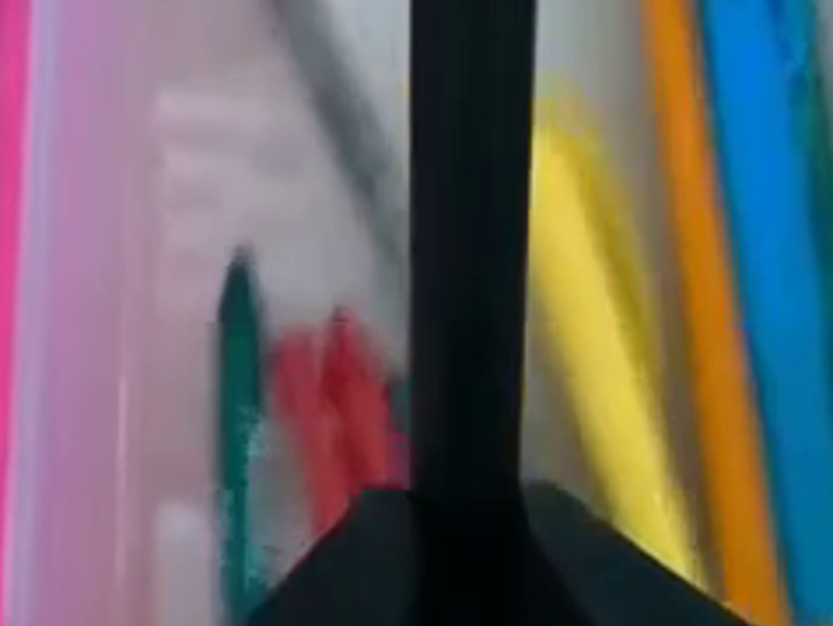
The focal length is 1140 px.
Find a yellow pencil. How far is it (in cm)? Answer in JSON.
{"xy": [736, 494], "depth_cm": 16.3}
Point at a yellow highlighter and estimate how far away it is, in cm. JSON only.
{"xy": [582, 229], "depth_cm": 17.3}
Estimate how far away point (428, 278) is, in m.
0.092
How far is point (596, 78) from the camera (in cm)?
18.9
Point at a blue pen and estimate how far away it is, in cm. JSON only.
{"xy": [761, 155], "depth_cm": 17.5}
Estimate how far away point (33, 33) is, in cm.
19.3
